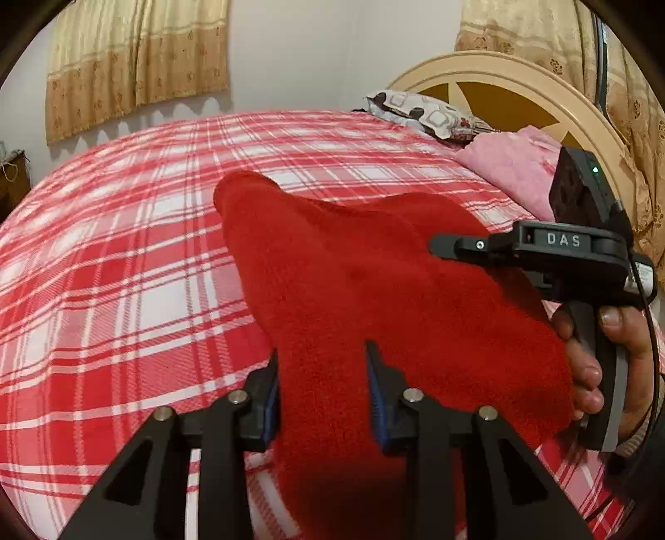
distance camera to the point at (458, 423) (centimetres):
6.5
the bed seen at (125, 258) depth (centimetres):
19.7
the pillow seen at (428, 114)/the point at (326, 412) farther from lens:
pillow seen at (428, 114)
farther from lens, the red fleece garment seen at (374, 291) or the pink cloth seen at (511, 166):
pink cloth
depth at the point at (454, 338) (centimetres):
13.4
depth of the point at (439, 249) (centimetres):
15.8
depth at the point at (131, 381) (centimetres):
12.2
camera depth of the point at (460, 402) (centimetres):
11.3
